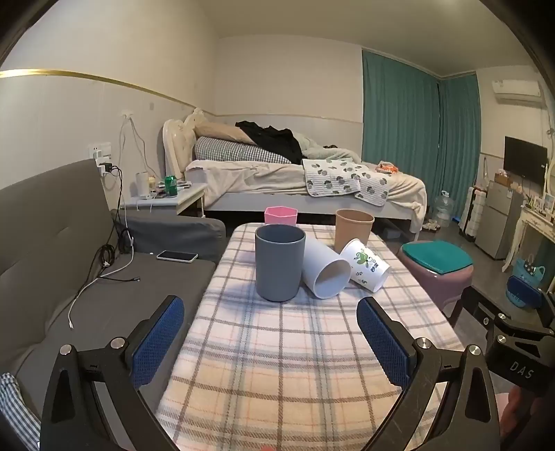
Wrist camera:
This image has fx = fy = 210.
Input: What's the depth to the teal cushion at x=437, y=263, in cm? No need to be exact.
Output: Maybe 48 centimetres.
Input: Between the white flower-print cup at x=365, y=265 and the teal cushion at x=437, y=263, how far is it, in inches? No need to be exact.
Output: Looks like 15 inches.
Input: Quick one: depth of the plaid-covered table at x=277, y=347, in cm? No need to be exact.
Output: It's roughly 23 centimetres from the lens.
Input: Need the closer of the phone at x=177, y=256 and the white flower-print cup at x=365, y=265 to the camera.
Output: The white flower-print cup sits closer.
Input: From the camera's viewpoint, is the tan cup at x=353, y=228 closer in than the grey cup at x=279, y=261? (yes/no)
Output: no
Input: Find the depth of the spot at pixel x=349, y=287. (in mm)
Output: The spot at pixel x=349, y=287 sits about 342 millimetres away.
